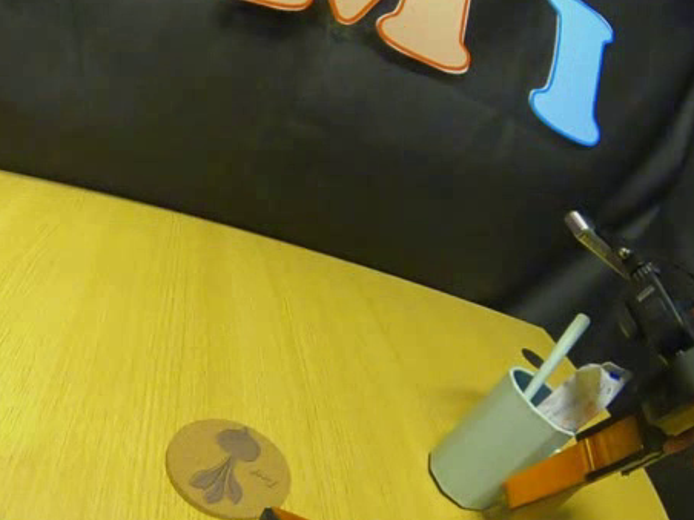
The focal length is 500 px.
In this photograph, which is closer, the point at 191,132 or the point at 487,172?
the point at 191,132

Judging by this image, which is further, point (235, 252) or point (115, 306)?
point (235, 252)

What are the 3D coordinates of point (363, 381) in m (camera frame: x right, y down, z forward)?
(0.019, 0.121, 0.435)

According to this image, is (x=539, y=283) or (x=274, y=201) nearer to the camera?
(x=274, y=201)

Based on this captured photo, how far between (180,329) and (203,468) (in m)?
0.153

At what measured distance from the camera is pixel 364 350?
492 millimetres

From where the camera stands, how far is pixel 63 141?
0.507 metres

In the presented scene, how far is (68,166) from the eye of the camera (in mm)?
523

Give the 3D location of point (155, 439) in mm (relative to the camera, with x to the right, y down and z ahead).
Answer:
(-107, 121, 255)

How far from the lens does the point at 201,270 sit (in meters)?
0.485

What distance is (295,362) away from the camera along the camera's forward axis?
16.07 inches

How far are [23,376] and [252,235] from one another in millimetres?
426

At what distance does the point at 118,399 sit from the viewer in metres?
0.268

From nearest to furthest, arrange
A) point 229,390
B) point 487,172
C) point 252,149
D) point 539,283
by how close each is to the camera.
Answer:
point 229,390 → point 252,149 → point 487,172 → point 539,283

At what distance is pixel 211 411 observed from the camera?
0.990ft

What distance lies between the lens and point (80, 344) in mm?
295

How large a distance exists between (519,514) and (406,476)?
0.441 ft

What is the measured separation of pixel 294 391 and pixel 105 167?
39.3cm

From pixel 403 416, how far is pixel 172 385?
0.208 meters

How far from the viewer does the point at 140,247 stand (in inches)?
18.46

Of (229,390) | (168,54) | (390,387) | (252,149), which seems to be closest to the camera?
(229,390)

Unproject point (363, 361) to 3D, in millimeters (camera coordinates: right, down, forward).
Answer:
(18, 107, 467)

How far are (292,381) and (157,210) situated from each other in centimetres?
33.4
